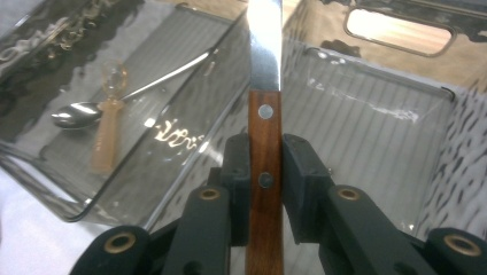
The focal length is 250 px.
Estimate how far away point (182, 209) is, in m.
0.160
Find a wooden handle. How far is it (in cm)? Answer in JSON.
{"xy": [106, 141], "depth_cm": 24.1}
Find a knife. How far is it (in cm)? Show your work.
Location: (261, 101)
Edge pixels: (249, 137), (280, 137)
Size in the image = 280 - 249 = 31 px
True size ≈ 1.1 cm
Distance from the camera = focal length · true size / size in the image = 250 · 1.1 / 31 = 8.9 cm
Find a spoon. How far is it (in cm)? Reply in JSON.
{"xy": [78, 115], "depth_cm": 25.0}
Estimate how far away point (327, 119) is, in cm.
23.6
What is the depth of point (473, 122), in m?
0.182
